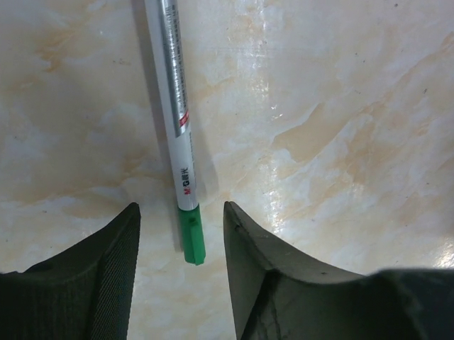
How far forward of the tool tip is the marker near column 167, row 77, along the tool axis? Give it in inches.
0.8 in

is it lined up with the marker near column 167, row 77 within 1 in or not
No

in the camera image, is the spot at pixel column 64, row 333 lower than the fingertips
Yes

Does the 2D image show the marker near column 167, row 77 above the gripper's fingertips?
Yes

